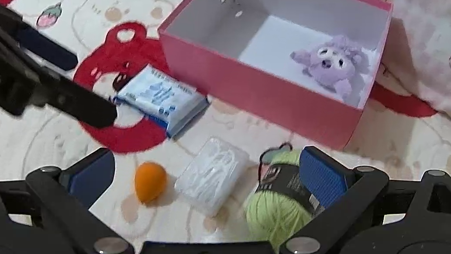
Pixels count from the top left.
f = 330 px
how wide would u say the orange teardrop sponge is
The orange teardrop sponge: about 3.9 cm.
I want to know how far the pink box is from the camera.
Approximately 55.1 cm.
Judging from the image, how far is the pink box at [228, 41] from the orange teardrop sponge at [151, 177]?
Somewhere around 27.4 cm.
